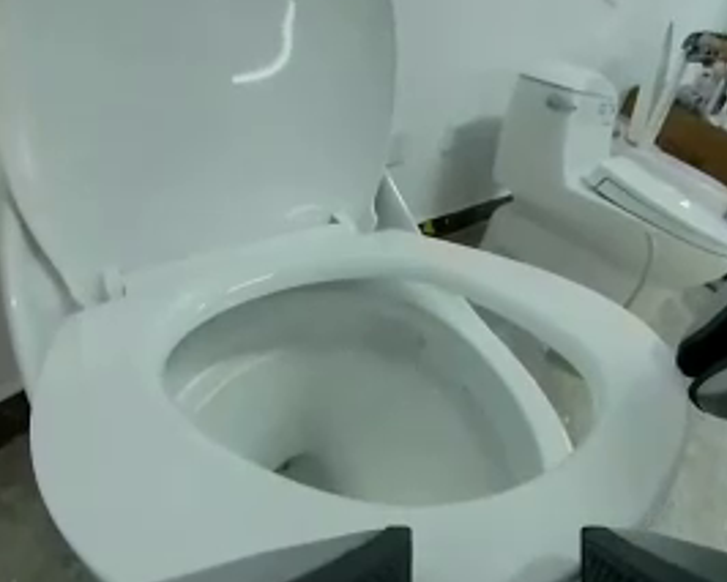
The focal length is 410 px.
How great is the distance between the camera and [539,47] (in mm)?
1182

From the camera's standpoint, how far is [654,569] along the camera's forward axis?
0.050m

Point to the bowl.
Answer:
[318, 416]

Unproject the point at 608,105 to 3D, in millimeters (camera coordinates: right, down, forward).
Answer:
(668, -562, 1008)

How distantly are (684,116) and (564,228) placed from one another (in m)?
1.524

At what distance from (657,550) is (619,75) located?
2.306 metres

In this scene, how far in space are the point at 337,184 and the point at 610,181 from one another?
780mm

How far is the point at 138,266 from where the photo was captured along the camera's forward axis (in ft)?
1.270

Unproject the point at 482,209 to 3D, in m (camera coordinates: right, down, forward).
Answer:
(0.440, -0.320, 1.526)

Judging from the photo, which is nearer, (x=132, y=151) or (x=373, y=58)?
(x=132, y=151)

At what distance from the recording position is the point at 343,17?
39.9cm

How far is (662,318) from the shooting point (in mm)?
1212

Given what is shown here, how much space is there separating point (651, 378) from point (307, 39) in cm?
42.2

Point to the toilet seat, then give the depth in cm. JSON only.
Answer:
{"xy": [632, 427], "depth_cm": 11.9}

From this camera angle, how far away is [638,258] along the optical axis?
0.899m

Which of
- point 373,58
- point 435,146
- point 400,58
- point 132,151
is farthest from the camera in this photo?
point 435,146

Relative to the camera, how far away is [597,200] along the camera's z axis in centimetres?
91.8

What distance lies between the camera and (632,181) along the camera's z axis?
0.880 m

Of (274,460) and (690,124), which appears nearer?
(274,460)
